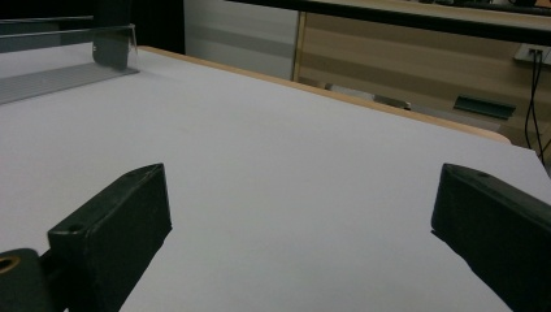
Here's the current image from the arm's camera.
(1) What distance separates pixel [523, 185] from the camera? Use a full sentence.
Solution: The camera depth at pixel [523, 185] is 28.0 cm.
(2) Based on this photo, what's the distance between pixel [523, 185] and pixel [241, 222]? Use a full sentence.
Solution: The actual distance between pixel [523, 185] and pixel [241, 222] is close to 28.3 cm.
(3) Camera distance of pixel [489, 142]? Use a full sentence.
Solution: In camera coordinates, pixel [489, 142] has a depth of 35.0 cm.
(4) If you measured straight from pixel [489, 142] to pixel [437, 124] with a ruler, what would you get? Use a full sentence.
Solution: A straight line from pixel [489, 142] to pixel [437, 124] would be 9.6 cm long.
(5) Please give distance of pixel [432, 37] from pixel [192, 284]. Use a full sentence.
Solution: The Euclidean distance from pixel [432, 37] to pixel [192, 284] measures 136.9 cm.
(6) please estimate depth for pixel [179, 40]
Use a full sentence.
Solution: From where the picture was taken, pixel [179, 40] is about 149.5 cm away.
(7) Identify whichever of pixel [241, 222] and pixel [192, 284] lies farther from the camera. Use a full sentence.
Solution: Given pixel [241, 222] and pixel [192, 284], the farther one from the lens is pixel [241, 222].
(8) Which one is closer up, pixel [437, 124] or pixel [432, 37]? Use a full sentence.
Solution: Between pixel [437, 124] and pixel [432, 37], the one closer to the camera is pixel [437, 124].
